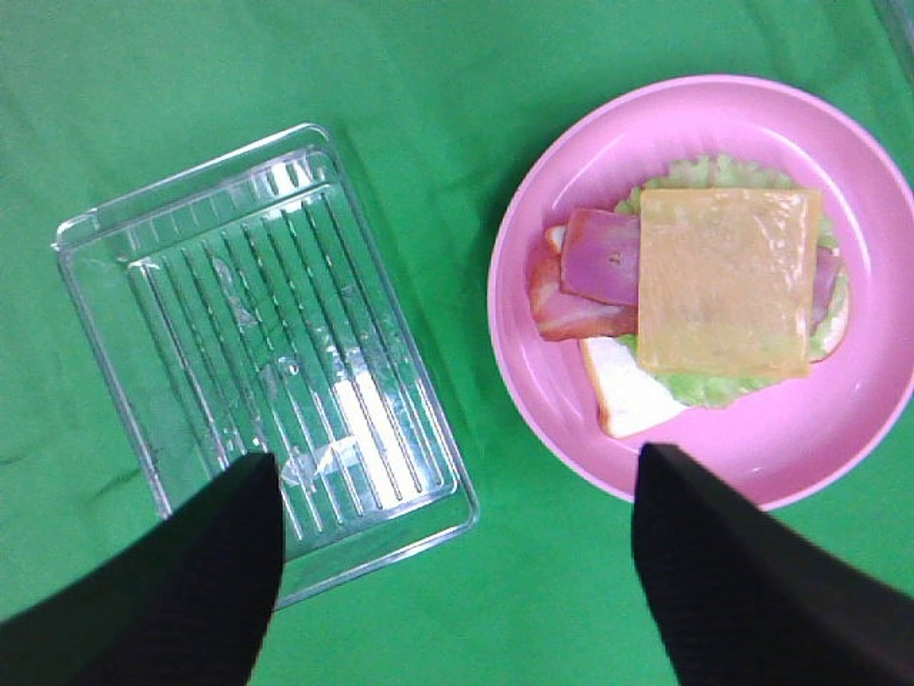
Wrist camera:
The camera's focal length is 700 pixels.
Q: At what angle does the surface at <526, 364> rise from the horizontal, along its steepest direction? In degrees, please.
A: 44 deg
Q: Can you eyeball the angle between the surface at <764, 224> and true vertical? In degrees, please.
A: 82 deg
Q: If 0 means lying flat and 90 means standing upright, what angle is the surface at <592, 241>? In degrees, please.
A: 4 deg
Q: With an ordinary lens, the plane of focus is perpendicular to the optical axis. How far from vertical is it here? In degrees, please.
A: 86 deg
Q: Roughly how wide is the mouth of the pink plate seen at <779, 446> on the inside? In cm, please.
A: 20 centimeters
